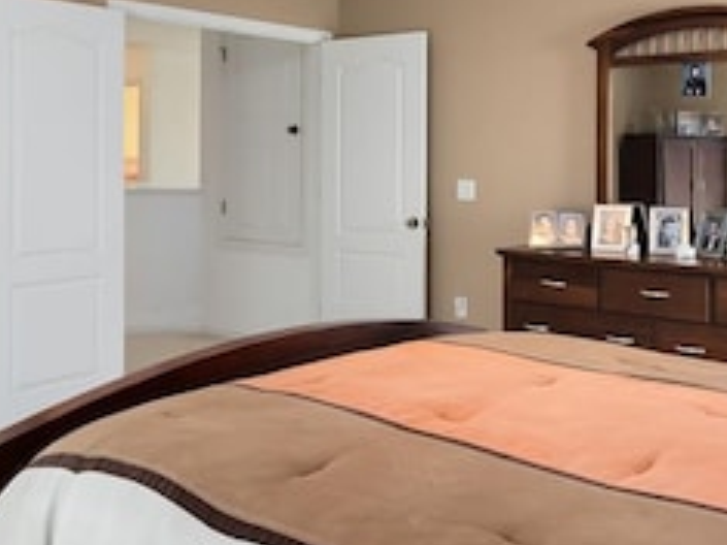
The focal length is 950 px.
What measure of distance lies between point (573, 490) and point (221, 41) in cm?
577

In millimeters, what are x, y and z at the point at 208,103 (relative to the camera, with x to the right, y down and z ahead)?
(-1130, -1244, 6868)

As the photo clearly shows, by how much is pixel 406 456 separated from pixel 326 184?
4.34 meters

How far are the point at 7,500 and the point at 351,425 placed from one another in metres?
0.59

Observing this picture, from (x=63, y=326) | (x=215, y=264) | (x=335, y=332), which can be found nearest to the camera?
(x=335, y=332)

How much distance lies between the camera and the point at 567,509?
4.51 feet

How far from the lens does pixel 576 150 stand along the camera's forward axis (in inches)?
192

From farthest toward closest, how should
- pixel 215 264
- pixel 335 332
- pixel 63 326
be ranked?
pixel 215 264 > pixel 63 326 > pixel 335 332

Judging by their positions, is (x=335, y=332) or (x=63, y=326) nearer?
(x=335, y=332)

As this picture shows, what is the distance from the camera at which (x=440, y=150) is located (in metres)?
5.43

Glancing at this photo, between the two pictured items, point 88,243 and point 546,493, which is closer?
point 546,493

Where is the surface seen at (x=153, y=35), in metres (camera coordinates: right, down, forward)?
(-1.63, -1.84, 7.20)

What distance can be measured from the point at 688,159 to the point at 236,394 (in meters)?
3.22

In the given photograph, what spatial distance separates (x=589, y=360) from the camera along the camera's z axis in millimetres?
2326

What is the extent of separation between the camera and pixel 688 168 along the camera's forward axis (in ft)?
14.7

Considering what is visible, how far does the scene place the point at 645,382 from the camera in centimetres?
212

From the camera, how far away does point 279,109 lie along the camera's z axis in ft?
21.0

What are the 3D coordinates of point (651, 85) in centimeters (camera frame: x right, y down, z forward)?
(141, -92, 458)

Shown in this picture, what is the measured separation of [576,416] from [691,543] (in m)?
0.59

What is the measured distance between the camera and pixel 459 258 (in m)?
5.43

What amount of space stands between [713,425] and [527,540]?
2.18 feet

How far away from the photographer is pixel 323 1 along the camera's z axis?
5744 millimetres

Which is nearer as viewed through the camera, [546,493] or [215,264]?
[546,493]
